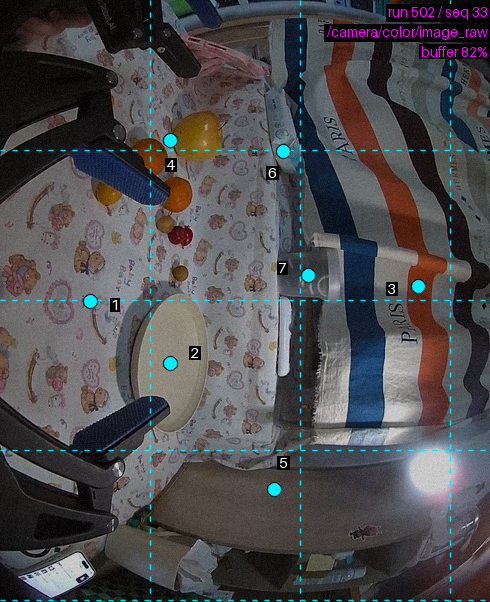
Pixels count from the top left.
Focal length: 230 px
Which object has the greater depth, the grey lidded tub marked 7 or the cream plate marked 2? the grey lidded tub
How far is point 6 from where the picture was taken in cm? around 38.7 centimeters
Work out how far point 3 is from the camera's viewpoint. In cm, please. around 36.8 centimeters
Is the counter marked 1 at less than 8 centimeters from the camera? no
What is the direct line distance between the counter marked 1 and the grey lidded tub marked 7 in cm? around 32.2 centimeters
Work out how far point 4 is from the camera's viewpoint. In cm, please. around 29.3 centimeters
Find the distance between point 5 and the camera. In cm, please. around 30.5 centimeters
